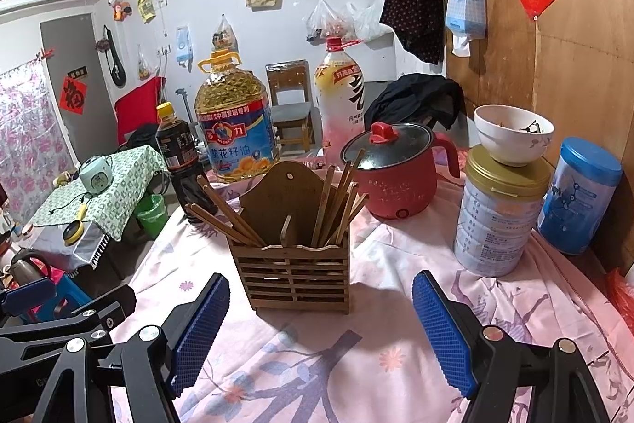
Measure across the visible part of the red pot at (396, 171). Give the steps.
True span ~ 17.3 cm
Edges: (371, 125), (430, 202)
Span in pixels = sqrt((430 - 371)**2 + (202 - 125)**2) = 97 px
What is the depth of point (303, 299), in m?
0.366
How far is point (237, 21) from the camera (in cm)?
208.4
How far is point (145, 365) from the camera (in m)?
0.064
